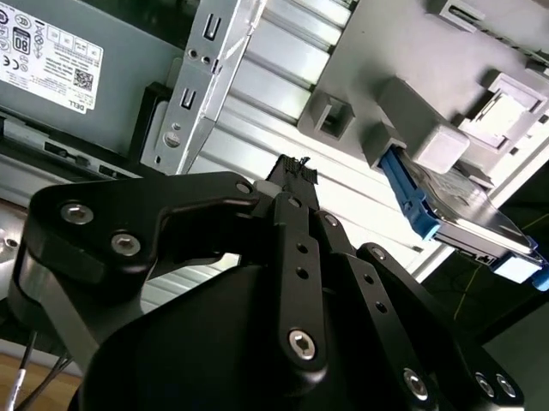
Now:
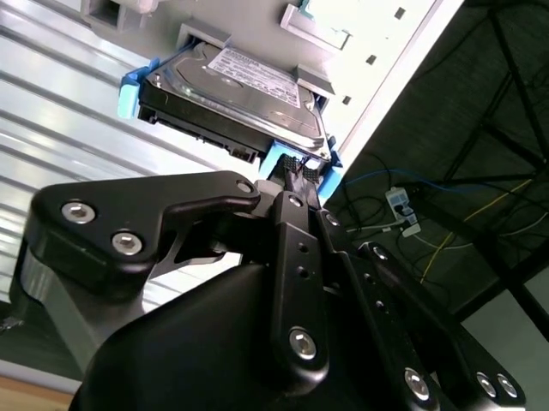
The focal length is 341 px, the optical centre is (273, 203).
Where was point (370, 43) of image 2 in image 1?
[517, 141]
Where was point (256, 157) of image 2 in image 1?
[489, 260]
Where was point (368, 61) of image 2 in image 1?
[511, 152]
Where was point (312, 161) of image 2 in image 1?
[533, 265]
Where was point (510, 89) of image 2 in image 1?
out of view
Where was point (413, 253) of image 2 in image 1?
[452, 269]
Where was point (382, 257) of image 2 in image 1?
on the gripper
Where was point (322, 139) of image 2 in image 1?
[531, 246]
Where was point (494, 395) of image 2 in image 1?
on the gripper
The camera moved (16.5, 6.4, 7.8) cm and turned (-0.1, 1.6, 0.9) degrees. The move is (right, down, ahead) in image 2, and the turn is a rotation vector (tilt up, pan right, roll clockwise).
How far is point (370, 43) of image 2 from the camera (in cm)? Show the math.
Same point in image 1: (517, 141)
Lens distortion: small
Corrected for the turn = (517, 141) rotated by (0.1, -1.6, -0.9) degrees = (502, 138)
Shift in x = 502 - 370 = 132 px
Pixels from centre = 502 - 273 = 229 px
Depth = (focal length × move right - pixels from centre × move ahead) / shift = (341 × 16.5 - 229 × 7.8) / 132 = (5626.5 - 1786.2) / 132 = 3840.3 / 132 = 29.1 cm
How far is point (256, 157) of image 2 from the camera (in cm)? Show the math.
Same point in image 1: (489, 260)
Lens distortion: small
Corrected for the turn = (489, 260) rotated by (0.1, -1.6, -0.9) degrees = (477, 255)
Shift in x = 477 - 256 = 221 px
Pixels from centre = 477 - 273 = 204 px
Depth = (focal length × move right - pixels from centre × move ahead) / shift = (341 × 16.5 - 204 × 7.8) / 221 = (5626.5 - 1591.2) / 221 = 4035.3 / 221 = 18.3 cm
